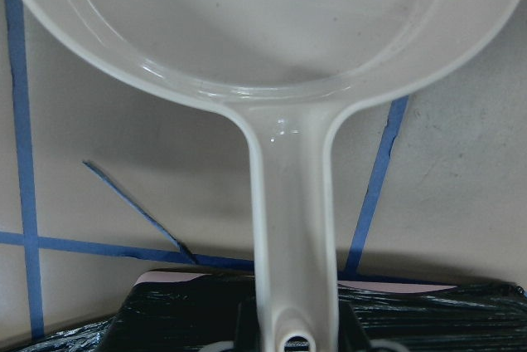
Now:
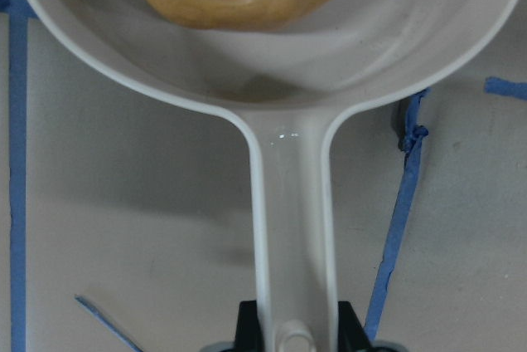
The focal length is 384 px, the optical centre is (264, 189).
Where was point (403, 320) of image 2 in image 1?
[405, 186]
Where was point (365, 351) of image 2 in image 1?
on the gripper
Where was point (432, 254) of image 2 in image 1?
[438, 117]
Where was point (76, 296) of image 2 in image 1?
[84, 161]
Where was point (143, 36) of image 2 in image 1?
out of view
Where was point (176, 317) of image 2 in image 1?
[184, 183]
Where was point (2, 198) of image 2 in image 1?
[0, 55]
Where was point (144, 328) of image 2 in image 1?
[153, 194]
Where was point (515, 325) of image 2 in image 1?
[513, 191]
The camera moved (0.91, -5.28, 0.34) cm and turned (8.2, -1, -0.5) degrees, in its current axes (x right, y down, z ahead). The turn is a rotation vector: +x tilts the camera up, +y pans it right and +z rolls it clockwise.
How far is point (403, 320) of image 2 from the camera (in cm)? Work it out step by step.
Match in image 1: (405, 186)
Lens distortion: small
Without the rotation = (405, 186) rotated by (-8.2, 1, 0.5) degrees = (414, 243)
Shift in y = 243 − 320 = -77 px
Pixels from centre = 243 − 189 = 54 px
Depth = (focal length × move down − pixels from centre × move ahead) ÷ shift = (384 × (-5.28) − 54 × 0.34) ÷ (-77) = (-2027.52 − 18.36) ÷ (-77) = -2045.88 ÷ (-77) = 26.6 cm
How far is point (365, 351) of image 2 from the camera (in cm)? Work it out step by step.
Match in image 1: it moves with the camera, so can't triangulate
Depth by eye ≈ 11.8 cm
